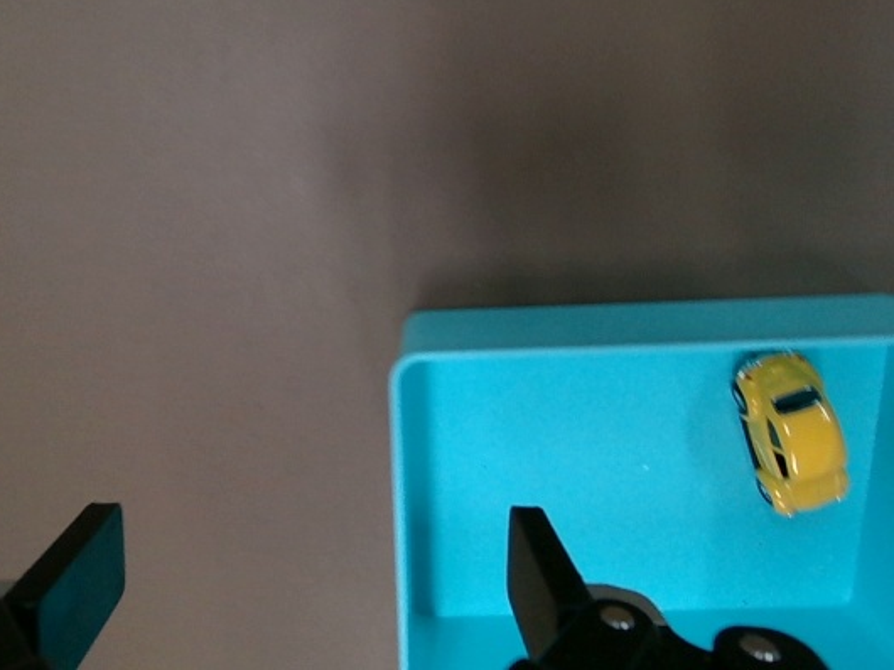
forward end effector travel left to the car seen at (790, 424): 7.6 inches
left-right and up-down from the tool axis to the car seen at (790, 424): 9.8 inches to the right, 1.5 inches down
